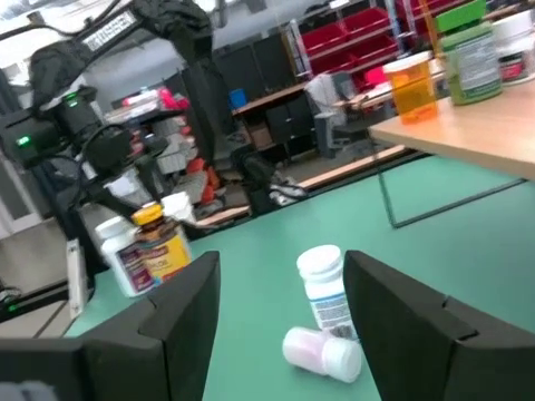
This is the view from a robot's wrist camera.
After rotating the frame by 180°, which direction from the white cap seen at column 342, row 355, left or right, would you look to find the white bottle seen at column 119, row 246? right
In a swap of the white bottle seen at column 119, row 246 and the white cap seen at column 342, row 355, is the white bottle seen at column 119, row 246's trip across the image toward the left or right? right
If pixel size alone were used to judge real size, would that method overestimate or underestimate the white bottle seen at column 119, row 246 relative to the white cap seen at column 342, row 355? underestimate
